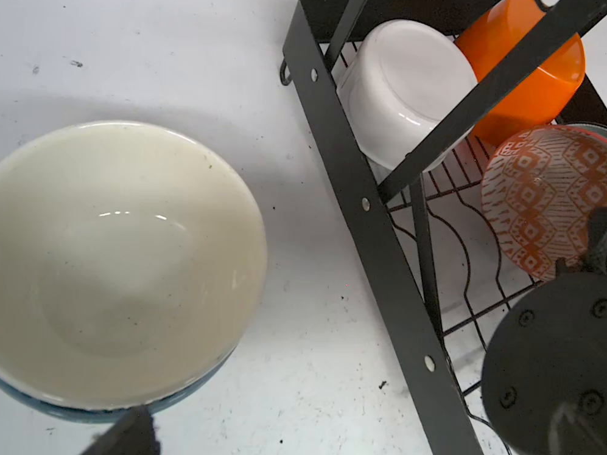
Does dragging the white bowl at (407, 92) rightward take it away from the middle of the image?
yes
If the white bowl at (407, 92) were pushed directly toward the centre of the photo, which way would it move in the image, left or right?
left
